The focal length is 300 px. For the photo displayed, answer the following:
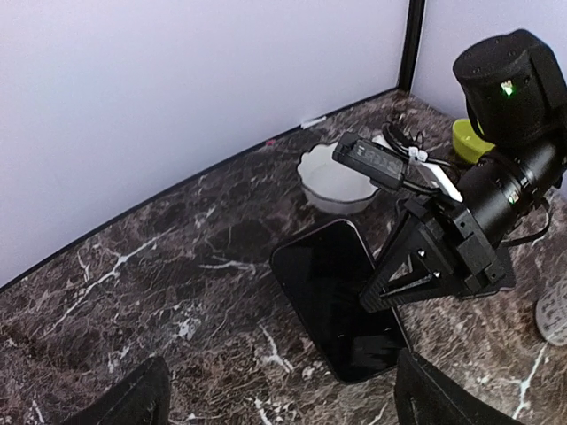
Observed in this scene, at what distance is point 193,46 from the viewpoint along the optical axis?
1.348 ft

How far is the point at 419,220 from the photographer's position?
0.19 m

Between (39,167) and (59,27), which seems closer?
(59,27)

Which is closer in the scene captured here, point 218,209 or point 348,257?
point 348,257

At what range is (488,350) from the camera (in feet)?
0.97

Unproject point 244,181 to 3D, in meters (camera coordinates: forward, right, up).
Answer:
(0.519, -0.054, 0.056)

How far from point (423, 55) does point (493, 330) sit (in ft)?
2.27

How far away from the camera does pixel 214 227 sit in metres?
0.46

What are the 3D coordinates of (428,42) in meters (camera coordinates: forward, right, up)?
(0.638, 0.396, 0.445)

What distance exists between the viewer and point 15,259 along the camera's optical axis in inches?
16.22

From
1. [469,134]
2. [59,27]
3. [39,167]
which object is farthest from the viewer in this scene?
[469,134]

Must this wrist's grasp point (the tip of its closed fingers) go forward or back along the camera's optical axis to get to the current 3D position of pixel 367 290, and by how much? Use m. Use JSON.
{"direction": "forward", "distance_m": 0.132}

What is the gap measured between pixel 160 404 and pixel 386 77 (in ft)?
2.73

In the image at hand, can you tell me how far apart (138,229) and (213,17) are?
1.181 ft

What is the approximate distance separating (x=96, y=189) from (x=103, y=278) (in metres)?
0.15

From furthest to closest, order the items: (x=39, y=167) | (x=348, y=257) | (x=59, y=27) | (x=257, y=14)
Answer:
(x=257, y=14), (x=39, y=167), (x=59, y=27), (x=348, y=257)

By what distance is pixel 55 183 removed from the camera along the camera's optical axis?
40.0 cm

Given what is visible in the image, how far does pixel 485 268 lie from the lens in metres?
0.16

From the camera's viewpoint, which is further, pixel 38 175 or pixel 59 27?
pixel 38 175

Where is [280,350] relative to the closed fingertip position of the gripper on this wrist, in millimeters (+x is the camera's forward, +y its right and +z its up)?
(240, 2, -106)

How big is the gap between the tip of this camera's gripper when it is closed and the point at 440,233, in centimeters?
14.9

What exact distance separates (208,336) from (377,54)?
701mm

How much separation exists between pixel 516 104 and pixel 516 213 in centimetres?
7.8

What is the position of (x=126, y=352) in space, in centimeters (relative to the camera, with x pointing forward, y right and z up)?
(33.3, -19.5, -18.0)

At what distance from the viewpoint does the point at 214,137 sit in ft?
1.78

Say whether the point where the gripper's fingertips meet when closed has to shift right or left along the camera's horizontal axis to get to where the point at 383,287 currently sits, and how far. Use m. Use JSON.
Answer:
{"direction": "right", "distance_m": 0.079}

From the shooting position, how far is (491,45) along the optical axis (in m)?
0.15
